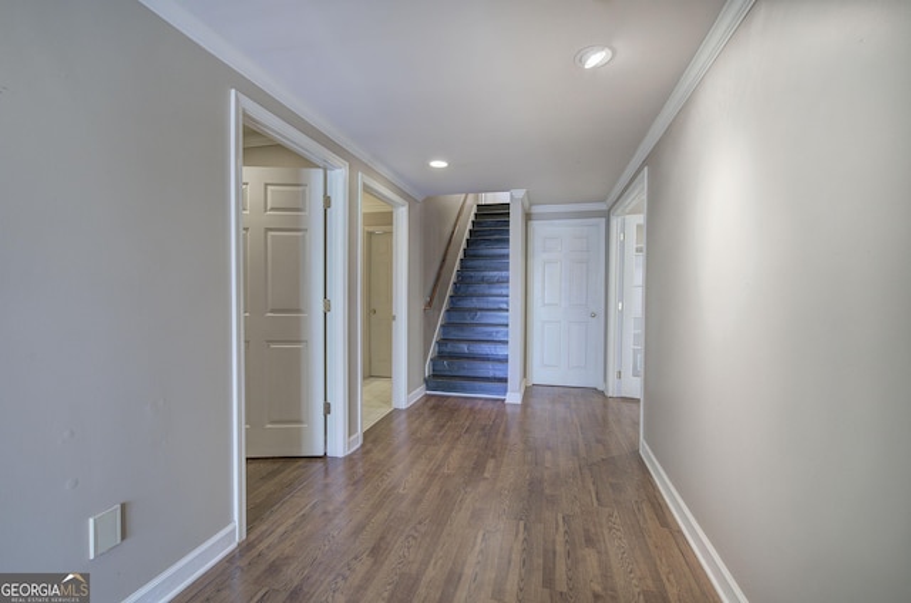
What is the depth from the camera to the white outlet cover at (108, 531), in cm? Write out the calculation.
Edges: (122, 502), (90, 559)
Real size parallel to the image plane ≈ 21.5 cm
Size in pixels = √((122 - 90)² + (559 - 502)²) = 65 px
Focal length ≈ 390 px
Depth = focal length · real size / size in pixels = 390 · 21.5 / 65 = 129.0 cm
